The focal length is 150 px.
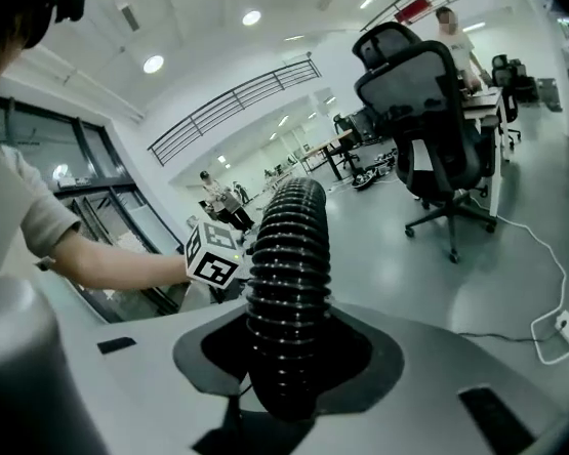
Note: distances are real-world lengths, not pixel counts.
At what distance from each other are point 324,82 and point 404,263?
21.035 feet

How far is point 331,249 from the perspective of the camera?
4.784 feet

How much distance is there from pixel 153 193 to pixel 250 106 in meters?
3.726

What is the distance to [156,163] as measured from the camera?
3769 mm

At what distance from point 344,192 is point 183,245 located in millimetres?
3851

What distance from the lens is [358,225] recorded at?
1483mm

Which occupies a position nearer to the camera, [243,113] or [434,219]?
[434,219]

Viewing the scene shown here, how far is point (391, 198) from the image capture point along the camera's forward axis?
1485mm

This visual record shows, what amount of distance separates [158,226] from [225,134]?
3.163 m

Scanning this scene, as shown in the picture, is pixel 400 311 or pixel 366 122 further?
pixel 366 122

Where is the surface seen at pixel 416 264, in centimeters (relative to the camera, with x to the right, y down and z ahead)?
(84.9, 24.7, 80.1)

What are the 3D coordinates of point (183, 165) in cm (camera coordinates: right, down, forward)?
(-306.5, -184.5, 402.9)

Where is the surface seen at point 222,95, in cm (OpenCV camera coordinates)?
(-194.0, -405.5, 374.6)

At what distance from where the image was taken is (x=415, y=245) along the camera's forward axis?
0.903 m

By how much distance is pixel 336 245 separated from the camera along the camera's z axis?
57.32 inches

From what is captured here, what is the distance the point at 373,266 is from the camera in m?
1.019

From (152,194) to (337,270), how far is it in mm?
4157

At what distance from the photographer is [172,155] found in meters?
3.901

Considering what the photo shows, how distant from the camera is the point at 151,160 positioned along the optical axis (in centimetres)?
353.4

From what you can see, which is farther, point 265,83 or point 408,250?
point 265,83

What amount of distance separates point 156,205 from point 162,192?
1.735ft

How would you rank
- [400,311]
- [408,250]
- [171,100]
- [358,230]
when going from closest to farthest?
[400,311]
[408,250]
[358,230]
[171,100]

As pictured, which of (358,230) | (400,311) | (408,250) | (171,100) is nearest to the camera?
(400,311)
